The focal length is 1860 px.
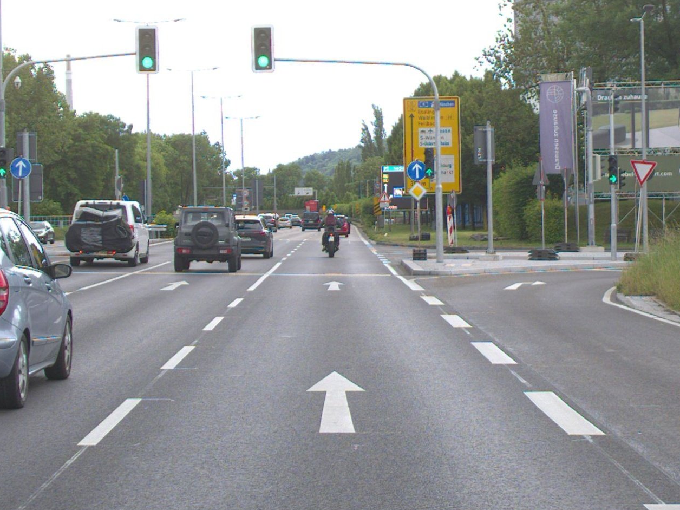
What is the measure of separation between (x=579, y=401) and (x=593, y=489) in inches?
189

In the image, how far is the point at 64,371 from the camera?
16113mm

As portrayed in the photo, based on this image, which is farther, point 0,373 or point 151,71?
point 151,71

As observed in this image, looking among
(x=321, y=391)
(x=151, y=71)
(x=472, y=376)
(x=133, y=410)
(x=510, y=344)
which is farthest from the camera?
(x=151, y=71)

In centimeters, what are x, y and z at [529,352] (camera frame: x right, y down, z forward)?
(211, 108, 2068)

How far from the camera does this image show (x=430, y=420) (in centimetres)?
1387

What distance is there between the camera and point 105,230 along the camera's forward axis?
164 feet

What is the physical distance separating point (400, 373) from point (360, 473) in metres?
7.00

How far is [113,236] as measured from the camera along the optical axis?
5015 cm

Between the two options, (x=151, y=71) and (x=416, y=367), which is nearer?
(x=416, y=367)

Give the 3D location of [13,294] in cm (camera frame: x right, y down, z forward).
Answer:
(-238, 28, 1361)

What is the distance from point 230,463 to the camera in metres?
11.6

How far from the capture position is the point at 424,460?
11640 millimetres

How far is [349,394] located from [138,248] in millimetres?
34980

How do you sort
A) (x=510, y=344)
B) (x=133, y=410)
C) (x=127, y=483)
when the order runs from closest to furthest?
(x=127, y=483), (x=133, y=410), (x=510, y=344)

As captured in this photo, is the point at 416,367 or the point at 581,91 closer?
the point at 416,367

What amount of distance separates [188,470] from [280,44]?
1625 inches

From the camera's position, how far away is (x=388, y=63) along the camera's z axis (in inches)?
2054

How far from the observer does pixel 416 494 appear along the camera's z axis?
10.2m

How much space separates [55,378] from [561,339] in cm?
837

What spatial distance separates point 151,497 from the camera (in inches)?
401

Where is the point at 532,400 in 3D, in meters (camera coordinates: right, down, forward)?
(1.62, 1.22, 15.61)

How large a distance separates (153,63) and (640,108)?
32258 mm
